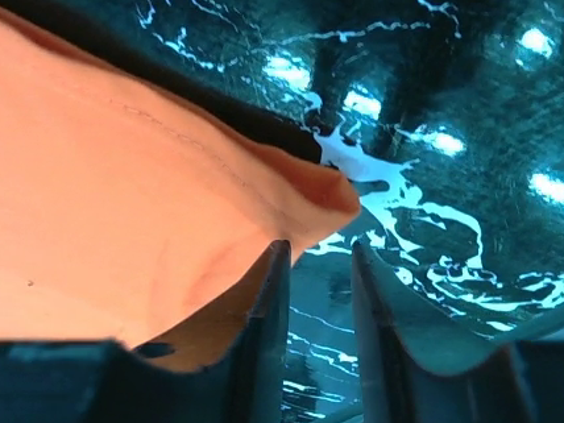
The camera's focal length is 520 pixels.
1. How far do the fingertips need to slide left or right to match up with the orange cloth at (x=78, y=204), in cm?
It's 8.6 cm left.
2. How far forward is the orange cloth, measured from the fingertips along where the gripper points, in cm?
Roughly 3.2 cm ahead of the tips.
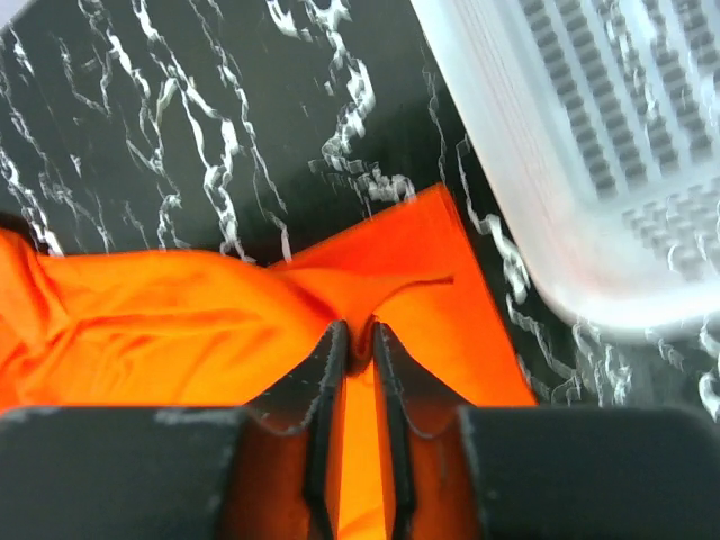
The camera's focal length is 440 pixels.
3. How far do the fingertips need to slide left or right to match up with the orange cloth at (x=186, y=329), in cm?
It's 14.5 cm left.
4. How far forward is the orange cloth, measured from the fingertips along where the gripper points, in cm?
Roughly 11.8 cm ahead of the tips.
